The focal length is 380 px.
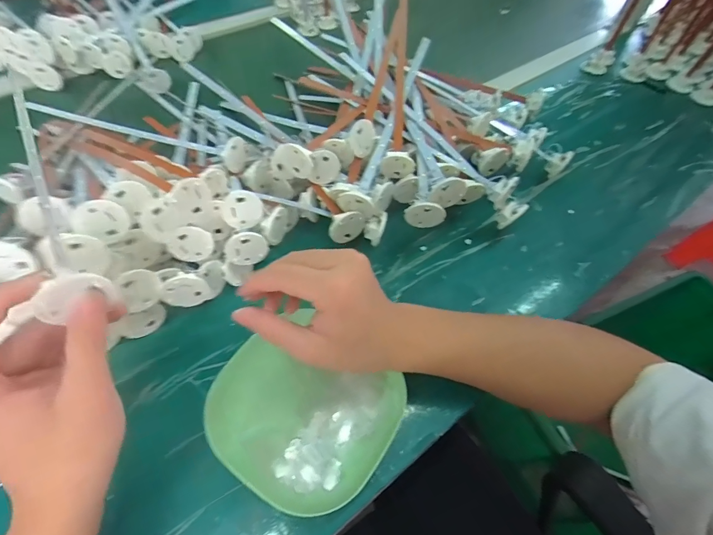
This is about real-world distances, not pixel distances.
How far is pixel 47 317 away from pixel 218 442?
0.143m

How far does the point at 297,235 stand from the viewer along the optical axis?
0.431 metres

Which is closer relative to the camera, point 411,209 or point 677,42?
point 411,209

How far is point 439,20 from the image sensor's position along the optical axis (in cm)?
121.1

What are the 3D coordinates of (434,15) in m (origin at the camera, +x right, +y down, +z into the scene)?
(0.253, -0.812, 1.215)

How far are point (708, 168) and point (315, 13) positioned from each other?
2.402 feet

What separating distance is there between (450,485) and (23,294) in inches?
22.59

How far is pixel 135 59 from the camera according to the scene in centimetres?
60.0

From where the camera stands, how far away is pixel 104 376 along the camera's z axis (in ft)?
0.714

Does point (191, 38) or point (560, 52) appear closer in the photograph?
point (191, 38)

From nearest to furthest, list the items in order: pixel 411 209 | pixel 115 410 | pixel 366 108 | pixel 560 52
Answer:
pixel 115 410 < pixel 411 209 < pixel 366 108 < pixel 560 52

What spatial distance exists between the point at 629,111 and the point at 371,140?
0.519 m

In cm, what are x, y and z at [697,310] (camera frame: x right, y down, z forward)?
(78.7, 10.0, 86.8)

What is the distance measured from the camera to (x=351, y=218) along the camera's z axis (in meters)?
0.373

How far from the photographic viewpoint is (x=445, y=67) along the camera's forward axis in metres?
1.280

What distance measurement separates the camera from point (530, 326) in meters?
0.315

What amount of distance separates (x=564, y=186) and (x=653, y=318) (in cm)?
65.3

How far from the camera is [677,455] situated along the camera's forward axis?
25.2 cm

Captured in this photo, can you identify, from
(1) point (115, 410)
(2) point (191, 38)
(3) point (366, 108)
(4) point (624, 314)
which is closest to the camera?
(1) point (115, 410)

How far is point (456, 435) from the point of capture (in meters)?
0.572

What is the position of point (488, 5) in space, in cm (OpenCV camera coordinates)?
(36.9, -72.9, 104.9)

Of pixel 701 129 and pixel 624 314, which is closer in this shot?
pixel 701 129

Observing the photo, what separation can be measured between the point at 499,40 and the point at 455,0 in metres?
0.207
